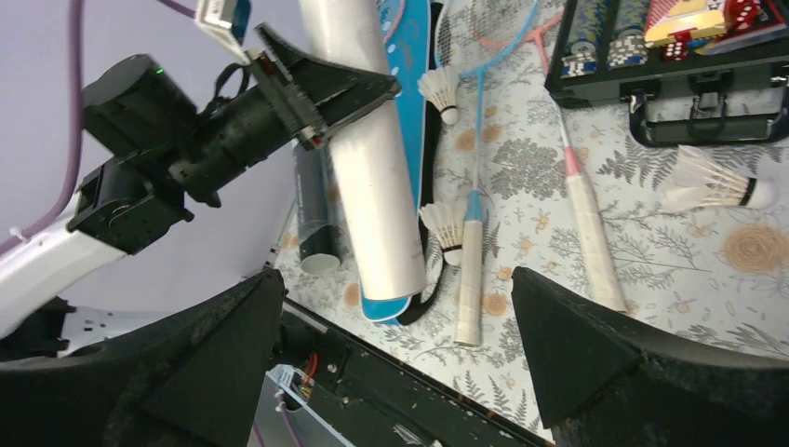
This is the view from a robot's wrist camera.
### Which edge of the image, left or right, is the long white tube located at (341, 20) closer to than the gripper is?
left

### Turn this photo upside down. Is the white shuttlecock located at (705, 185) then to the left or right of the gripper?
left

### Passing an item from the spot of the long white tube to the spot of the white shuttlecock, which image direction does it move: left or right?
right

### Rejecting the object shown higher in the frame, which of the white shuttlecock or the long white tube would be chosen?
the white shuttlecock

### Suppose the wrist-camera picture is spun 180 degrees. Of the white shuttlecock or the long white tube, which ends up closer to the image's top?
the white shuttlecock

